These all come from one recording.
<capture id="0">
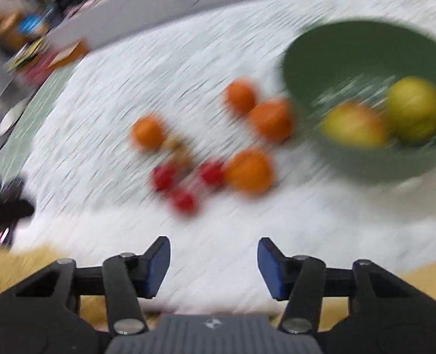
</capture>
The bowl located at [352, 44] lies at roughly 27.9 centimetres from the camera.
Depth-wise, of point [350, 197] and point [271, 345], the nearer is point [271, 345].
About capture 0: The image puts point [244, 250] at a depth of 25.3 centimetres.
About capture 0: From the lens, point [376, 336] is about 4.7 centimetres away.
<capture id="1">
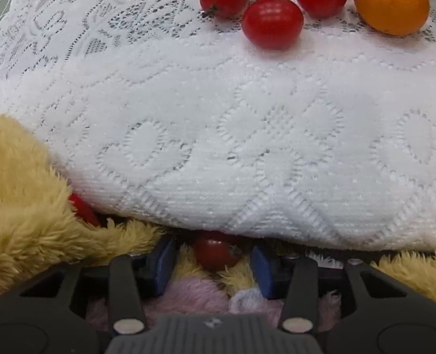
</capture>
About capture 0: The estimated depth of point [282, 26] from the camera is 44.2 centimetres.
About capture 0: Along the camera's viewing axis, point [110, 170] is 37.3 centimetres out.
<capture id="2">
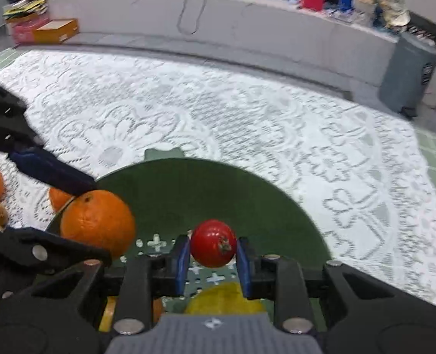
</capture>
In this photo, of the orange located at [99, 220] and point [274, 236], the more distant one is point [274, 236].
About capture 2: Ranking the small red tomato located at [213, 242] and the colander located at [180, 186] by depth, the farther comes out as the colander.
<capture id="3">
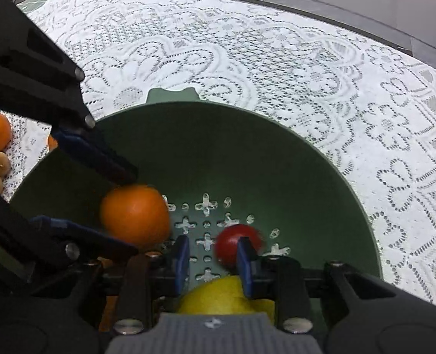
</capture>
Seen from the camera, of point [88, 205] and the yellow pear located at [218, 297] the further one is point [88, 205].
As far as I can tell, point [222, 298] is 12.6 centimetres from the camera.
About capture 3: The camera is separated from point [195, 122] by 17.0 centimetres.
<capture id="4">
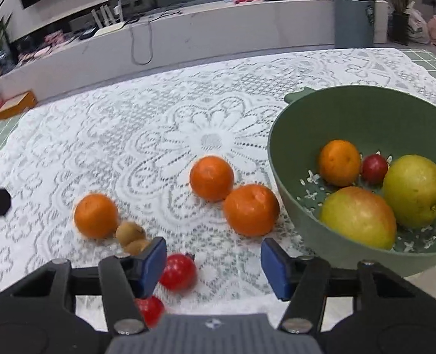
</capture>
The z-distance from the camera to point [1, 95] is 165.7 centimetres.
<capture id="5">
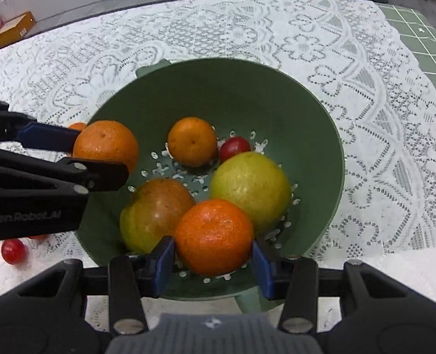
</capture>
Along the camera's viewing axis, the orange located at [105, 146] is 17.6 centimetres out.
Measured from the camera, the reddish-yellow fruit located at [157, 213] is 19.6 centimetres away.
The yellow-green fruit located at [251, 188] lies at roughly 19.1 centimetres from the camera.
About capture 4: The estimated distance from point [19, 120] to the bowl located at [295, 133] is 63.5 centimetres.
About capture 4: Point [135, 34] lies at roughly 151.1 centimetres from the camera.
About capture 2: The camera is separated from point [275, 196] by 21.1 centimetres.
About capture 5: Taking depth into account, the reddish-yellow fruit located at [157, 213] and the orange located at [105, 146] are 5.8 centimetres apart.
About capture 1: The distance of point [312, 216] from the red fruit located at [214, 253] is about 4.7 centimetres.
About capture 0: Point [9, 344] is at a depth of 4.0 centimetres.
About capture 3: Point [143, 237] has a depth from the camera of 15.4 centimetres.
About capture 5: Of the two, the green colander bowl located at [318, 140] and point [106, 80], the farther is point [106, 80].
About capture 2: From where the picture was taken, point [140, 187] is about 22.4 centimetres away.
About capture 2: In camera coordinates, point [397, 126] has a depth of 43.9 centimetres.
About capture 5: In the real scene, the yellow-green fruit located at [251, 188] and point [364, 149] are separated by 15.2 centimetres, point to point.
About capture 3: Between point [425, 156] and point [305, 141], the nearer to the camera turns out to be point [305, 141].
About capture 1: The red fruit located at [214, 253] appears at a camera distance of 12.8 centimetres.
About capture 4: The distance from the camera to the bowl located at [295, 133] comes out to 25.7 centimetres.
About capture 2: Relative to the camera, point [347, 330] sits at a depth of 5.1 centimetres.
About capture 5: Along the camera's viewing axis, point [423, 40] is 35.4 centimetres out.
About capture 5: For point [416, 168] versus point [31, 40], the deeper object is point [31, 40].
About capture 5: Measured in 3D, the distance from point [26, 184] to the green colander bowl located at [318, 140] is 18.8 centimetres.
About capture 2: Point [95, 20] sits 165.2 centimetres from the camera.
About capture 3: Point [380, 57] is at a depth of 32.9 centimetres.
